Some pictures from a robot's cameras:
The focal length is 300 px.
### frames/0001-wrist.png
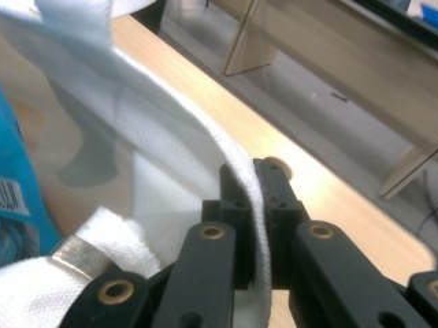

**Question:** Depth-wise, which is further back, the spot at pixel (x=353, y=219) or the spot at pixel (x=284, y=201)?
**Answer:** the spot at pixel (x=353, y=219)

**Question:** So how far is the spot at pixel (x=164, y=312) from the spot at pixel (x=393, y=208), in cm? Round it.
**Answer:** 187 cm

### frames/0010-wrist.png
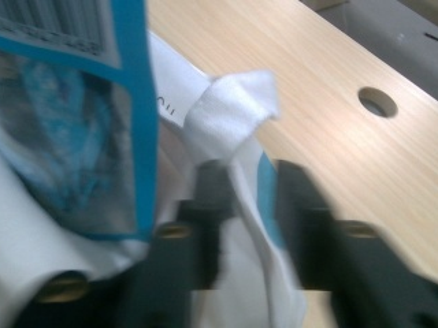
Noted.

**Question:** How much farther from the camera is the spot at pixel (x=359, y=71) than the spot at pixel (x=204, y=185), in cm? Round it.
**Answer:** 29 cm

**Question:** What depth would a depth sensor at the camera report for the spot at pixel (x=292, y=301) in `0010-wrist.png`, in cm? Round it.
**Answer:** 20 cm

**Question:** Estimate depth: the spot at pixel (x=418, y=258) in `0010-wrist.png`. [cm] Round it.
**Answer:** 25 cm

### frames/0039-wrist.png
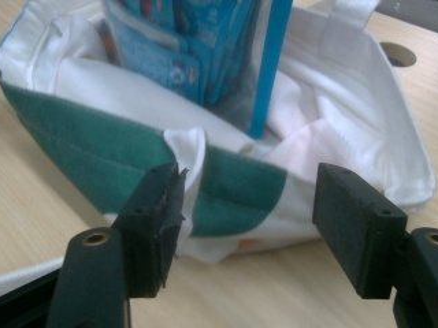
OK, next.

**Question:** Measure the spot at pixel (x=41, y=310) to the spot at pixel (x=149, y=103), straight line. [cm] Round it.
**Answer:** 15 cm

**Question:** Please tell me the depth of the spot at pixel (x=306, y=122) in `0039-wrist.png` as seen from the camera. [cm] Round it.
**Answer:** 22 cm

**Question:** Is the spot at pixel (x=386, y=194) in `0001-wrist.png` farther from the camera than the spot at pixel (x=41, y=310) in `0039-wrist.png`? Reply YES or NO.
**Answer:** YES

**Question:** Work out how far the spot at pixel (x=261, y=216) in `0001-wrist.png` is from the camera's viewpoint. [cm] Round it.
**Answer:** 8 cm

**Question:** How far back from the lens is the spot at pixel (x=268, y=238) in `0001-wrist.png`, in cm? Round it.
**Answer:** 8 cm

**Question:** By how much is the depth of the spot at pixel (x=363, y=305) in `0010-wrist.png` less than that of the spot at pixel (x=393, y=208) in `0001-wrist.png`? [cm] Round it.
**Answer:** 158 cm

